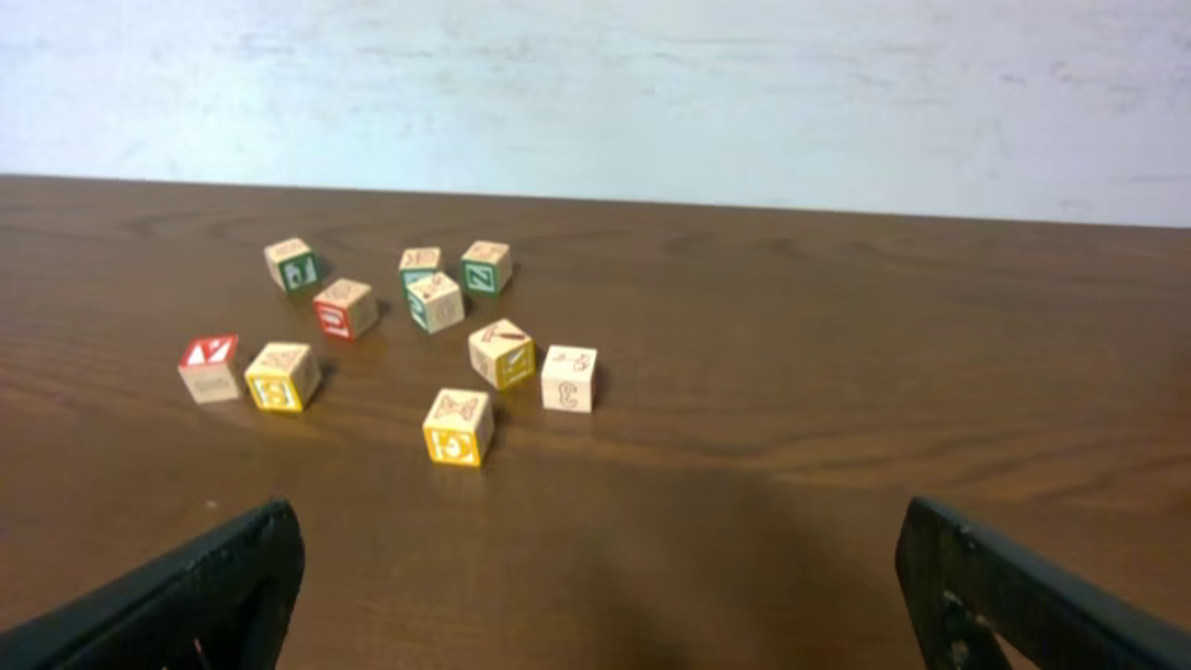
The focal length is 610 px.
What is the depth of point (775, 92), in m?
0.536
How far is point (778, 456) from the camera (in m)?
0.346
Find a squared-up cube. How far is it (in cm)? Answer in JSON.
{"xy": [456, 427], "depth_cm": 32.7}
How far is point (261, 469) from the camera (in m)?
0.341
